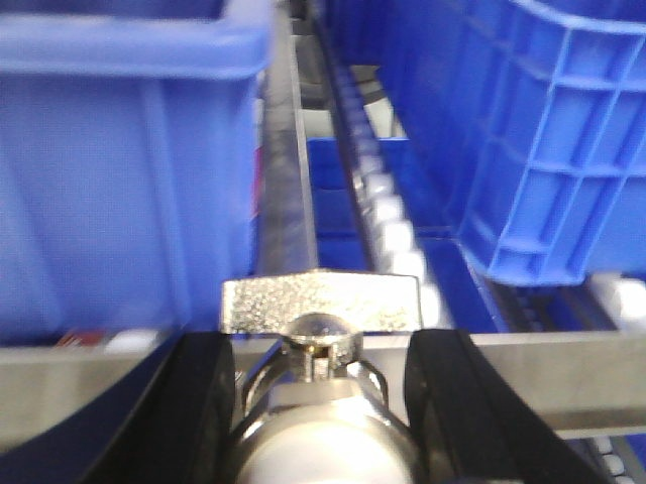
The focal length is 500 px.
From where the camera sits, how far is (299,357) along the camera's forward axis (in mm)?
99

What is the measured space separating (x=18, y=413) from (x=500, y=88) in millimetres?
334

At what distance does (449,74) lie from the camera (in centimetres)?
40.0

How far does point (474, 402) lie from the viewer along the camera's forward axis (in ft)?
0.271

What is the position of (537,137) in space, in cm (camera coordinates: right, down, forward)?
(12.5, -4.6, 27.9)

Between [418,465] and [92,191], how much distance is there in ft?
0.628

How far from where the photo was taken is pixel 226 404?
0.324 ft

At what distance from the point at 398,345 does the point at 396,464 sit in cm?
20.3

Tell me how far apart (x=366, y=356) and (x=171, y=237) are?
0.405 feet

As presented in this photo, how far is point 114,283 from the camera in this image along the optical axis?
26.4 centimetres

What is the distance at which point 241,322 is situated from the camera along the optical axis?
0.105 m

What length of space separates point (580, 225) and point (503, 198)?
0.046m

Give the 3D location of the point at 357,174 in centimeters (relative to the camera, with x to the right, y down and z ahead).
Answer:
(4.3, -4.3, 46.3)

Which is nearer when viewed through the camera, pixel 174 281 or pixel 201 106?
pixel 201 106

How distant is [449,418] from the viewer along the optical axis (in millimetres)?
79

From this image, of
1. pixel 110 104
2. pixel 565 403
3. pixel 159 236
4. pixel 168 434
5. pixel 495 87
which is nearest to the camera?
pixel 168 434

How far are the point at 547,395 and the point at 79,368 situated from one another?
0.251m

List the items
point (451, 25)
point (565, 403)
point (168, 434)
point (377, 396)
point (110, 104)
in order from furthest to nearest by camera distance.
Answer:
point (451, 25) > point (565, 403) > point (110, 104) > point (377, 396) > point (168, 434)

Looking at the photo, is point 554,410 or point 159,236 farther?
point 554,410

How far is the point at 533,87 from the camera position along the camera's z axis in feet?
0.937

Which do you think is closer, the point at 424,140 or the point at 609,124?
the point at 609,124

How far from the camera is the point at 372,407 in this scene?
0.091 m

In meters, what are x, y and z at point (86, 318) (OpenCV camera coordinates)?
(-0.124, 0.054, 0.277)
